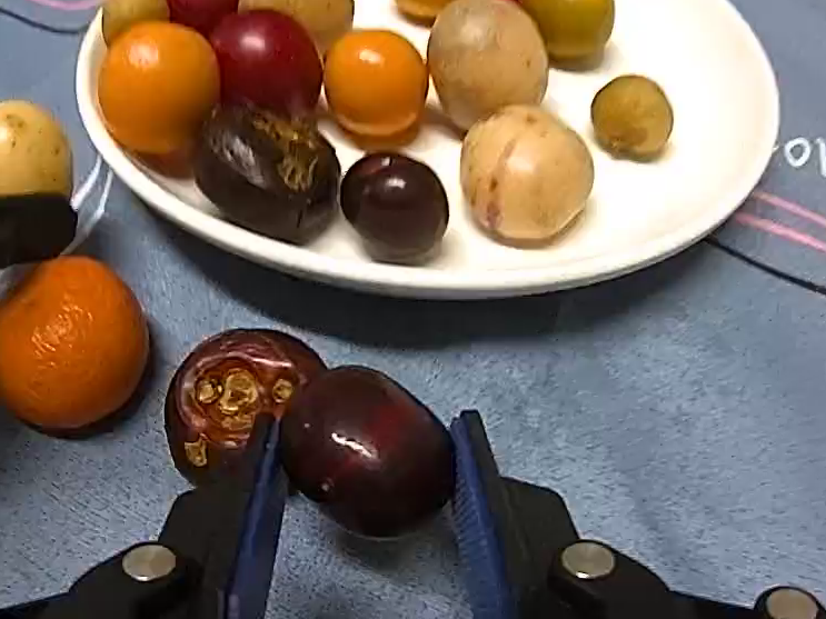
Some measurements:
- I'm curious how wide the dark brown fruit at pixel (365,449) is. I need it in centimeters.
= 3.0
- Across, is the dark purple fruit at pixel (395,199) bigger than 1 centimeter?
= yes
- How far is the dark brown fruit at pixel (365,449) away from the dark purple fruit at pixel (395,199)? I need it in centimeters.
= 8.5
